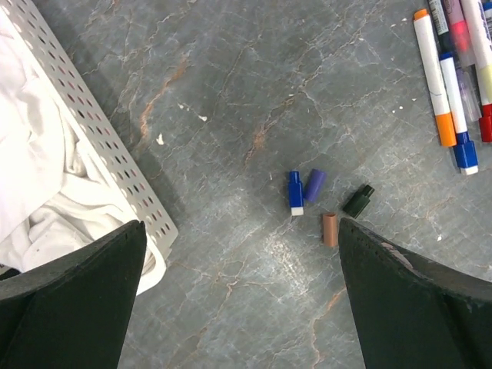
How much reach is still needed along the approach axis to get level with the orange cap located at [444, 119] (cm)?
15.2 cm

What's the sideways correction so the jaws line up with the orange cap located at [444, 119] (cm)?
18.2 cm right

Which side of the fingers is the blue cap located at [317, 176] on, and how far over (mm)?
71 mm right

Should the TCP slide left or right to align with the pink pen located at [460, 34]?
right

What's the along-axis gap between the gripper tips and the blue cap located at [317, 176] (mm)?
123 mm

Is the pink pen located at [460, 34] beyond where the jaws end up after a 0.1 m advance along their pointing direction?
yes

